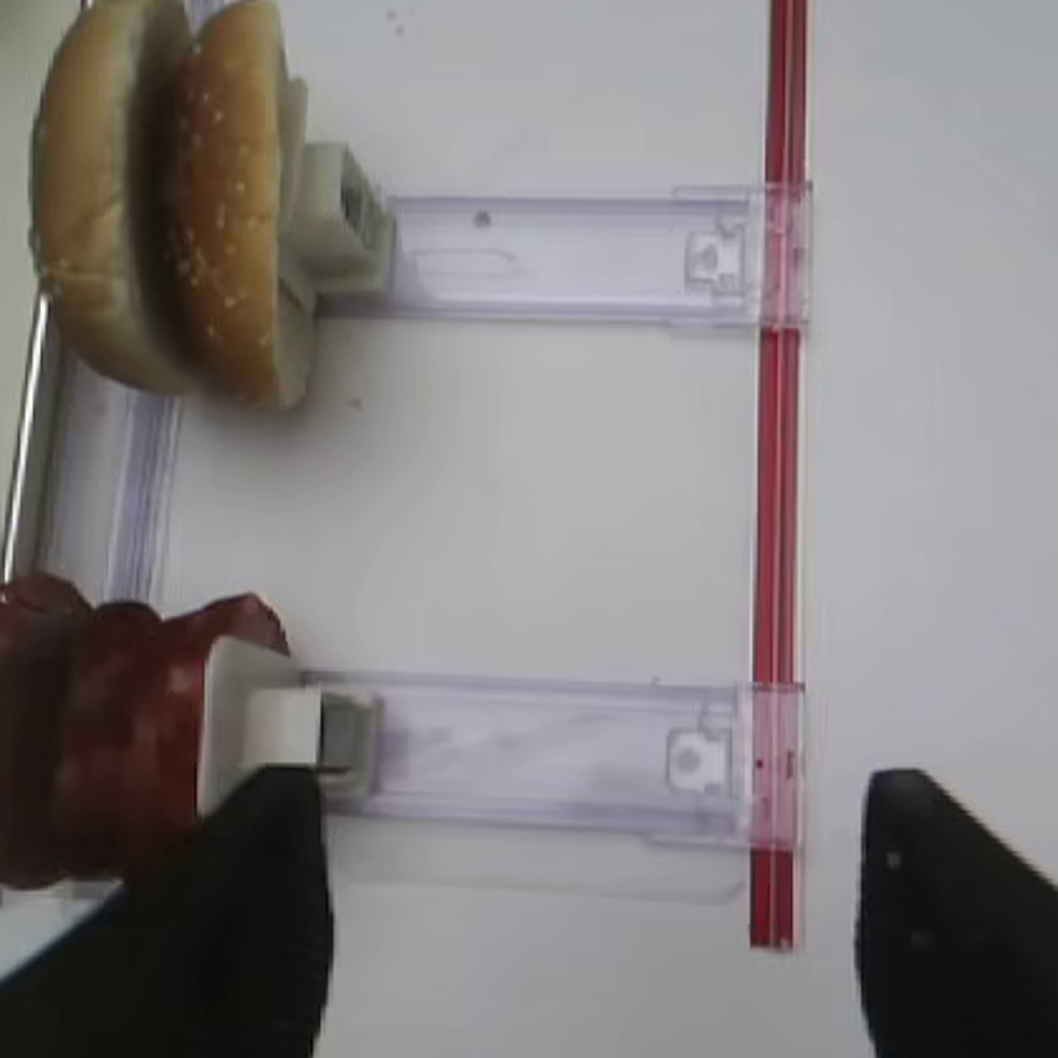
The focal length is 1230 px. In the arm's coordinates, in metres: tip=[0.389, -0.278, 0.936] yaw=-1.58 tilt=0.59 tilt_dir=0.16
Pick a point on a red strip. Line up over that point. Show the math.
Red strip: at (776, 882)
Spot straight below the gripper: (675, 812)
Gap right in the picture ≈ 0.023 m
Gap up in the picture ≈ -0.016 m
Picture right, in the arm's axes = (cos(yaw), sin(yaw)) = (cos(-1.58), sin(-1.58)) = (-0.009, -1.000)
Picture up, in the arm's axes = (-sin(yaw), cos(yaw)) = (1.000, -0.009)
Move = gap right · picture right + gap up · picture up = 0.023 · (-0.009, -1.000) + (-0.016) · (1.000, -0.009) = (-0.016, -0.023) m
New position = tip + move = (0.389, -0.278) + (-0.016, -0.023) = (0.373, -0.301) m
Length of the move = √((-0.016)² + (-0.023)²) = 0.028 m
Lined up before moving (within 0.02 m)? 0.028 ≥ 0.02, so no
